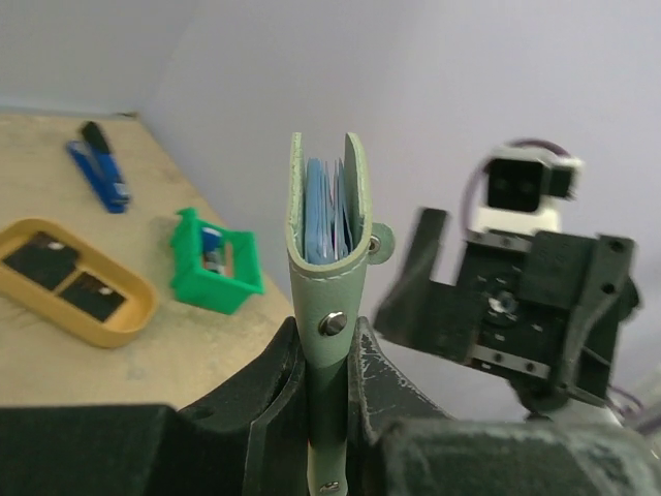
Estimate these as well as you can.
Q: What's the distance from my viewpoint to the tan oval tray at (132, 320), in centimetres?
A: About 59.5 cm.
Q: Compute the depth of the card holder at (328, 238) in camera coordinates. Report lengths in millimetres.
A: About 104 mm.
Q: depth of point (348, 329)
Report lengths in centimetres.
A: About 10.2 cm.
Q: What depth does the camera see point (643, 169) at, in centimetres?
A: About 65.8 cm.
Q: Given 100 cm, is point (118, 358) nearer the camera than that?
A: Yep.
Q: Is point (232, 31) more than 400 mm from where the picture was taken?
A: Yep.
